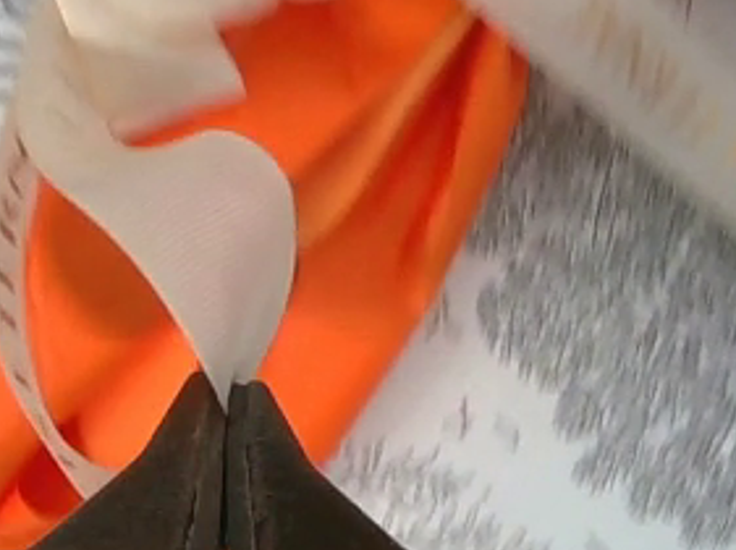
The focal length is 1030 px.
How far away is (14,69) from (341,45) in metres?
0.121

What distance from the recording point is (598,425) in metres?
0.258

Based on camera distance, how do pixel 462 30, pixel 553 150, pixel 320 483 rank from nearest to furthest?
pixel 320 483 < pixel 462 30 < pixel 553 150

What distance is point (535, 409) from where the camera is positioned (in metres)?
0.260

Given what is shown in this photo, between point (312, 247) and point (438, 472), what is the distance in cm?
8.9

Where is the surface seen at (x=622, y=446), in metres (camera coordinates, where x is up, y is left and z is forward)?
(-0.041, -0.060, 0.258)

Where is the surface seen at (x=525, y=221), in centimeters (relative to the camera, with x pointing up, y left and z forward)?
(1.3, -3.7, 25.6)

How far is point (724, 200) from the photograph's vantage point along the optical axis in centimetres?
24.0

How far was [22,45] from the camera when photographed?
0.271 m

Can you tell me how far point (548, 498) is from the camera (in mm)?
262

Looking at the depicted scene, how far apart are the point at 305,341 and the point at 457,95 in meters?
0.059

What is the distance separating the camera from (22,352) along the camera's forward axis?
178 millimetres

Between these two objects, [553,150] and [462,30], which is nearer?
[462,30]

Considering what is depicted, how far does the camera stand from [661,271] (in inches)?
9.92

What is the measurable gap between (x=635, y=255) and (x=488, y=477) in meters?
0.065

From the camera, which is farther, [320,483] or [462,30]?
[462,30]

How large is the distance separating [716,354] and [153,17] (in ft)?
0.522

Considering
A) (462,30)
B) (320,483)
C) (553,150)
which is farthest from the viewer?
(553,150)

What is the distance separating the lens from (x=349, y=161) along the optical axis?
198mm

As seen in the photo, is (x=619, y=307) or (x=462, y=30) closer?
(x=462, y=30)

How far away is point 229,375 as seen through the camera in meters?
0.133

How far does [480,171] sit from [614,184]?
0.160 feet

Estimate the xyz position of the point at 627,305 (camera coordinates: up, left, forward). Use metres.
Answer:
(-0.007, -0.061, 0.254)
